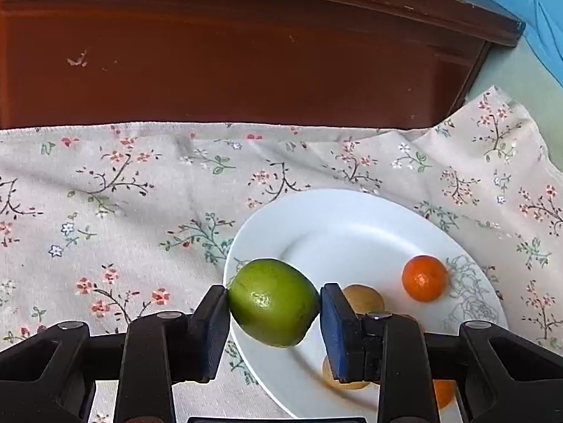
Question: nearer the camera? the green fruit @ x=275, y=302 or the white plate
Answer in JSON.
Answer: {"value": "green fruit"}

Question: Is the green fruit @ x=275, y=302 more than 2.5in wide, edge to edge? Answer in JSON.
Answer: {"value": false}

